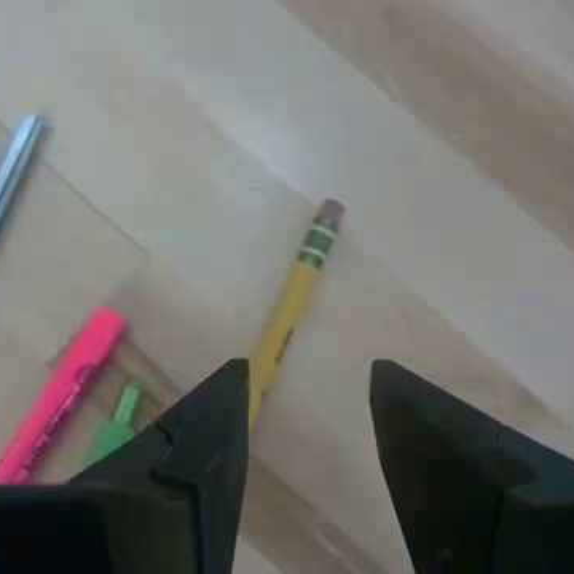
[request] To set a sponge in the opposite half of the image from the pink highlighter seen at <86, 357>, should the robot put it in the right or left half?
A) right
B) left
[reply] A
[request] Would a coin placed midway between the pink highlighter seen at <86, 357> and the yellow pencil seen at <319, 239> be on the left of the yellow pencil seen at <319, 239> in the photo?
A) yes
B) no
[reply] A
